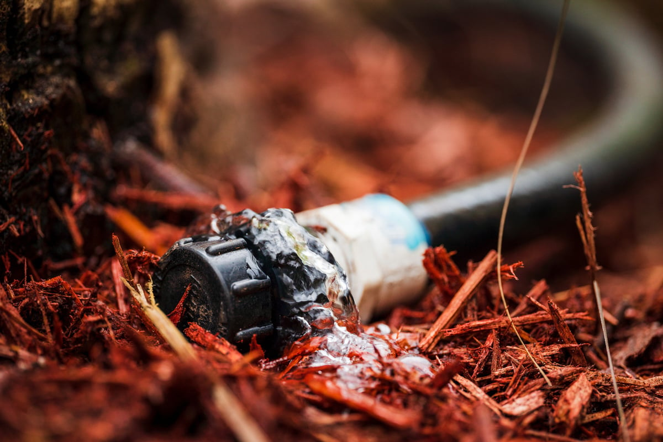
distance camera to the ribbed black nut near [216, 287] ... 7.7 in.
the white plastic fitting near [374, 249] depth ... 9.3 in.
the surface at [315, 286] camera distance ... 8.2 in.
